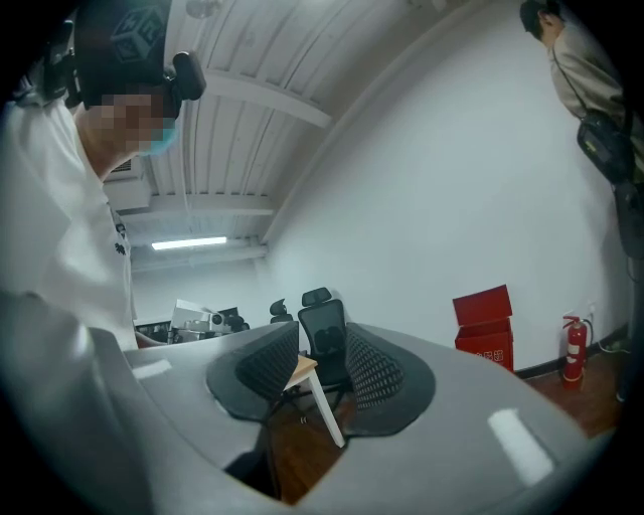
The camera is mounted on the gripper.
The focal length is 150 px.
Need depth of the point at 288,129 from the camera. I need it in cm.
125.8 centimeters
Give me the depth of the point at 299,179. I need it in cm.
151.5 centimeters
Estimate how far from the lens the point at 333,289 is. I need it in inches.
60.5 inches
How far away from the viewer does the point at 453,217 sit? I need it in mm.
645 millimeters
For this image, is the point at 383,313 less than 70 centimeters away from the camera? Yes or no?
no
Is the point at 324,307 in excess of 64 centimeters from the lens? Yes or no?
yes
